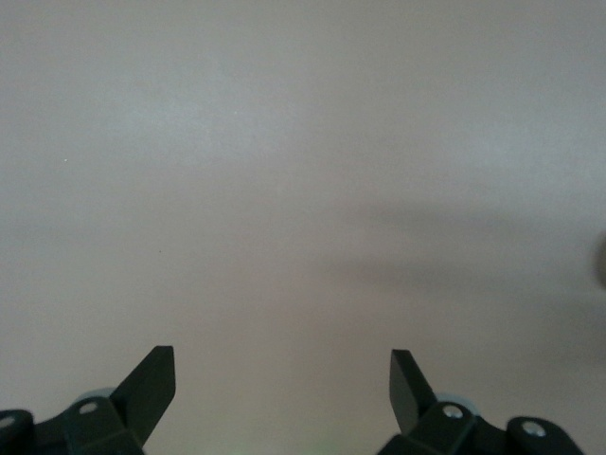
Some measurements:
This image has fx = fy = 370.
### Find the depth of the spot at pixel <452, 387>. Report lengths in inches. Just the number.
24.8

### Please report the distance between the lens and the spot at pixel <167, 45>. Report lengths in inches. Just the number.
21.7

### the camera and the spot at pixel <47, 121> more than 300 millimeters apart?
yes

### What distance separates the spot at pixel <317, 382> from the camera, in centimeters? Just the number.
63.7

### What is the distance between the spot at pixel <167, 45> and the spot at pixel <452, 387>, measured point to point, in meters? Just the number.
0.724

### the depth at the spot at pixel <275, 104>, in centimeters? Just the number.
56.3

